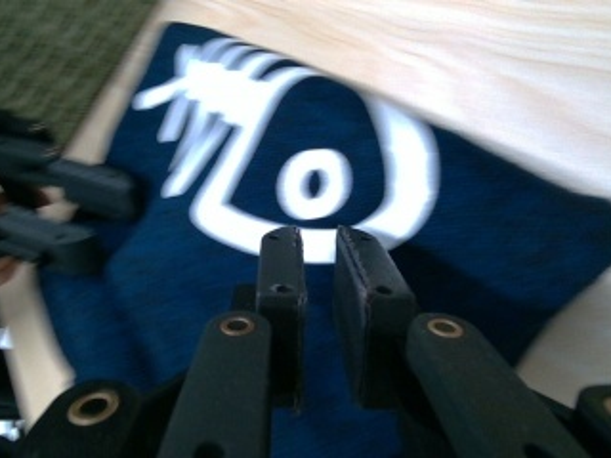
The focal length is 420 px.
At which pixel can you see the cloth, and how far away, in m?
(484, 237), 0.109 m

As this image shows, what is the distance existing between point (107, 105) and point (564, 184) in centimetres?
29.7

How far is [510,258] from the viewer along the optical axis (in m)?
0.10

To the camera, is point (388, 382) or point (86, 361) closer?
point (388, 382)

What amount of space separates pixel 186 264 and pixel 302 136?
0.243ft

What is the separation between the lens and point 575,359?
0.11 m

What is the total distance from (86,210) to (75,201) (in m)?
0.02

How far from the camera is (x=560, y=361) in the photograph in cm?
11.1

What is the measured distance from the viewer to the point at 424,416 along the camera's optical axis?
0.06 m

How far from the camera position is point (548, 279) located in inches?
3.83

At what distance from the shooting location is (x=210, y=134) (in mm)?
194

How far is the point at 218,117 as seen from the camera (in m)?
0.19

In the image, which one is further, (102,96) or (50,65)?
(102,96)

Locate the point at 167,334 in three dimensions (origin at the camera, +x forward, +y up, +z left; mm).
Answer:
(171, -45, 58)

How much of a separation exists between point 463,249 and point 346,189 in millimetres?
55

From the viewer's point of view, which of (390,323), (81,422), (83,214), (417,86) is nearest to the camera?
(81,422)

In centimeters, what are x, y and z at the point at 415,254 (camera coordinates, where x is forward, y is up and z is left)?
(12.3, -0.7, -3.1)

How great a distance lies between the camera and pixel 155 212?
197mm
